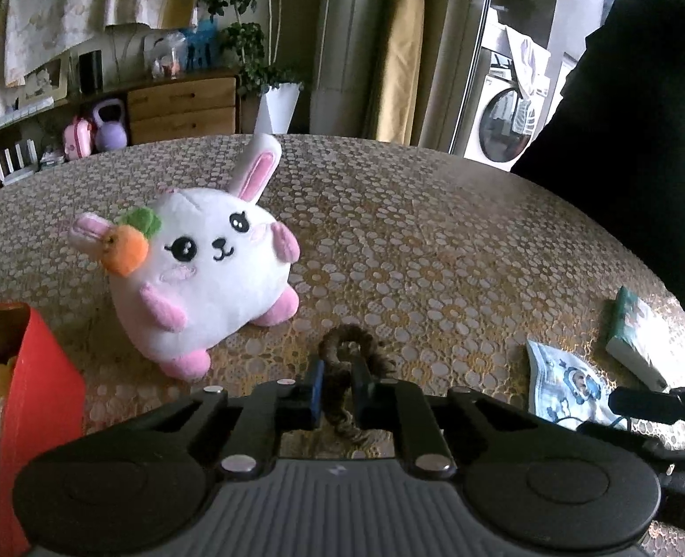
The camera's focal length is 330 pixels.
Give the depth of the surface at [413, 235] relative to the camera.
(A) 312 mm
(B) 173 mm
(A) 312 mm
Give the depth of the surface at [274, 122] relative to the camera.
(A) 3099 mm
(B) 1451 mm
(B) 1451 mm
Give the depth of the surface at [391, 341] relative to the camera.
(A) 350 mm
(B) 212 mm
(B) 212 mm
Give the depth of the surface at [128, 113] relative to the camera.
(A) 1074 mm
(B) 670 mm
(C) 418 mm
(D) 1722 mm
(A) 1074 mm
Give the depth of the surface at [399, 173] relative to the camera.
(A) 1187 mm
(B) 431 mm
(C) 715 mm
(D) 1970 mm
(B) 431 mm
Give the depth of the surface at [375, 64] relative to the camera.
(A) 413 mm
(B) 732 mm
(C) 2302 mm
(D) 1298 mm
(D) 1298 mm
